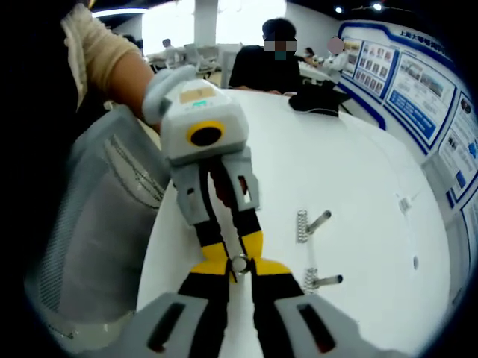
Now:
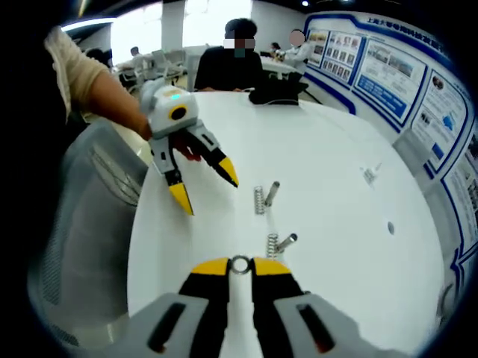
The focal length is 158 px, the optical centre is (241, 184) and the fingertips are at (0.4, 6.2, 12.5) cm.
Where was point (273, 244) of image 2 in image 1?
[310, 278]
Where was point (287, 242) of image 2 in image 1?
[330, 281]
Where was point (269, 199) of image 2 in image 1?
[313, 227]
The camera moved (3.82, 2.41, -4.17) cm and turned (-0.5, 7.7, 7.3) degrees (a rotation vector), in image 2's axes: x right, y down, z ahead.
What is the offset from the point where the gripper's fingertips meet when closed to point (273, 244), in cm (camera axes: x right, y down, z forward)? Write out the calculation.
Same point in image 1: (310, 278)
Lens distortion: too large to triangulate
Depth ≈ 23.5 cm
Right of the camera ≈ 5.1 cm
Down from the camera ≈ 9.6 cm
From the fingertips = (right, down, depth) - fingertips = (5.1, 9.6, 23.5) - (0.4, 6.2, 12.5) = (4.7, 3.4, 11.0) cm
If I closed now, would that point be between the fingertips? no
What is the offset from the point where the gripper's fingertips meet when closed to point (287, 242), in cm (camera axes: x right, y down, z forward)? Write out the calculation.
Same point in image 1: (330, 281)
Lens distortion: too large to triangulate
Depth ≈ 19.4 cm
Right of the camera ≈ 6.2 cm
Down from the camera ≈ 7.8 cm
From the fingertips = (right, down, depth) - fingertips = (6.2, 7.8, 19.4) - (0.4, 6.2, 12.5) = (5.8, 1.6, 6.9) cm
If I closed now, would that point be between the fingertips? no
